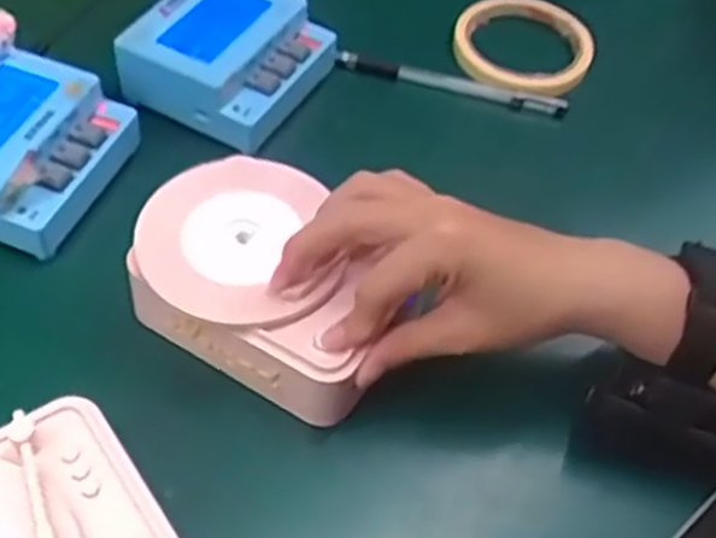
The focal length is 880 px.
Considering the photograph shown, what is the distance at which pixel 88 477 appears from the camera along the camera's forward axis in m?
0.346

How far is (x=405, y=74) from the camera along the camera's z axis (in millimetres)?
567

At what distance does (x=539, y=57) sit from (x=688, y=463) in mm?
346

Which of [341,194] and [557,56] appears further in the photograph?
[557,56]

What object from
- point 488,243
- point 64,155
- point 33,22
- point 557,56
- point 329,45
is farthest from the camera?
point 33,22

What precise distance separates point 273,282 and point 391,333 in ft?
0.188

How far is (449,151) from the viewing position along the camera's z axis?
0.590 m

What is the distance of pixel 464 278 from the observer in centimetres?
37.2

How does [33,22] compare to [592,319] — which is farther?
[33,22]

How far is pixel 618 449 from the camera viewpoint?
0.411 meters

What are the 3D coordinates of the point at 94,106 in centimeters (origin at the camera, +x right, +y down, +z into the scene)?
(-15.0, -9.3, 49.5)

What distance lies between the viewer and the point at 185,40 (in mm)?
507

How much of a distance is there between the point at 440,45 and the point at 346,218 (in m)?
0.687

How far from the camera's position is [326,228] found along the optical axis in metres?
0.379

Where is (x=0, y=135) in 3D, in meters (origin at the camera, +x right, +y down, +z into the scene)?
(-0.188, -0.070, 0.454)

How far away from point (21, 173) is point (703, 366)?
0.340m

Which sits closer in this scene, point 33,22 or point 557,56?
point 557,56

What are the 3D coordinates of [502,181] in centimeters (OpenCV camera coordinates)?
(9.8, -6.0, 60.3)

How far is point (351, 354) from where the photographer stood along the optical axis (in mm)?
390

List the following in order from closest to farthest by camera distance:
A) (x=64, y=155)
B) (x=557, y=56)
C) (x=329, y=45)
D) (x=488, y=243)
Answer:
1. (x=488, y=243)
2. (x=64, y=155)
3. (x=329, y=45)
4. (x=557, y=56)

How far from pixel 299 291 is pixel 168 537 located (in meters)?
0.123

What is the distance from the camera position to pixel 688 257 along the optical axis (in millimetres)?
414

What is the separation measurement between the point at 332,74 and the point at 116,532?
1.134ft
